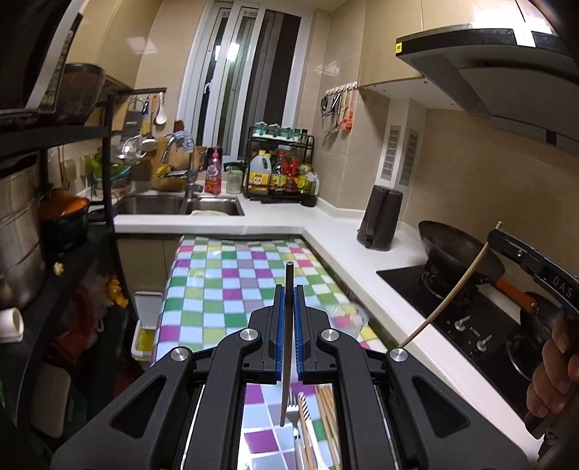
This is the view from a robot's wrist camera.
### Can you tell me whether the point at 266,179 or the point at 120,273 is closer to the camera?
point at 120,273

### Can you tell me whether the point at 195,173 or the point at 345,351 is closer to the camera?
point at 345,351

### Can you tell me whether the point at 388,219 or the point at 406,208 is closer to the camera?
point at 388,219

### How far away does the point at 383,338 sit from the point where this was shot in millimetres? No need to be exact.
482

